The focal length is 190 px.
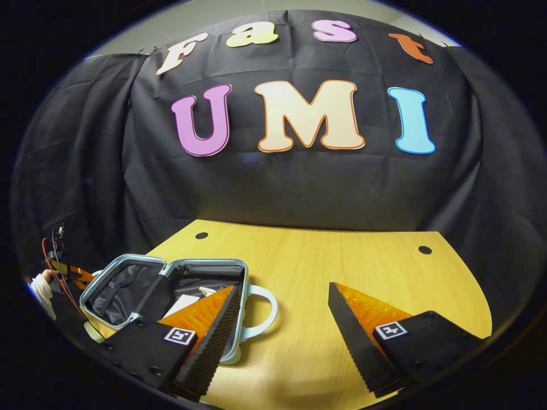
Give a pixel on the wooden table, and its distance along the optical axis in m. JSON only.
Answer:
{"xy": [351, 267], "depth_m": 0.482}

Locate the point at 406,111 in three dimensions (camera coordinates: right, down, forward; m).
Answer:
(0.493, -0.411, 0.458)

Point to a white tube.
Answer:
(180, 305)

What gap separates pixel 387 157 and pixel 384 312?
633mm

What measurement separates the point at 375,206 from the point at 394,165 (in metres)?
0.196

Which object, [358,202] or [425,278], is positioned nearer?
[425,278]

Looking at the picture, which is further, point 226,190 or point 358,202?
point 226,190

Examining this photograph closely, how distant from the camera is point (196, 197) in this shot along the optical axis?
2.535ft

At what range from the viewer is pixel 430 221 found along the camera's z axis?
1.890 ft

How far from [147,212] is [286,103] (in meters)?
0.968

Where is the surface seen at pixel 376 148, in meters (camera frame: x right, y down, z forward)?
(0.362, -0.230, 0.544)

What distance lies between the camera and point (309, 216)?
702mm

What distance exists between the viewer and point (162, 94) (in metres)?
0.601

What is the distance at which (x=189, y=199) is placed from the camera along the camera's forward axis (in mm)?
786

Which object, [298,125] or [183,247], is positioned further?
[183,247]

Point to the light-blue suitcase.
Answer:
(115, 324)

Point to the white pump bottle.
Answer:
(207, 291)

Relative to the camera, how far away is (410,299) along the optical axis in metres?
0.308

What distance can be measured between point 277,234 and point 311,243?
146mm

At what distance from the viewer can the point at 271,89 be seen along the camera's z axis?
0.547 m

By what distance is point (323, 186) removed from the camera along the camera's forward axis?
0.641 m
